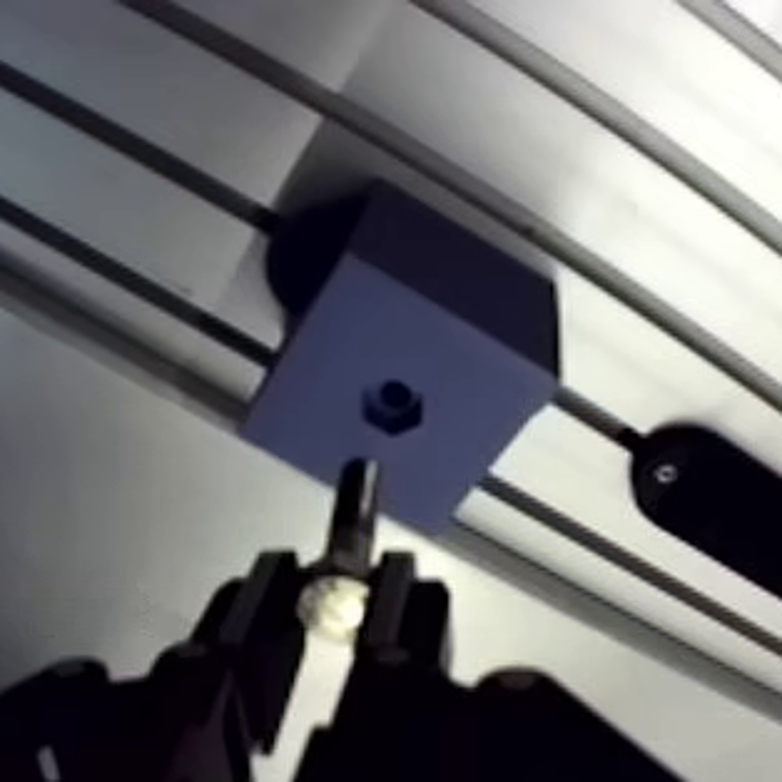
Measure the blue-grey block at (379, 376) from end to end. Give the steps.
Physical size ≈ 9.6 cm
Endpoints: (321, 478), (465, 231)
Apparent size = sqrt((465 - 321)^2 + (478 - 231)^2) = 286 px
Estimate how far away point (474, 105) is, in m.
0.30
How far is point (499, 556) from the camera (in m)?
0.41
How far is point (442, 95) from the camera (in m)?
0.30
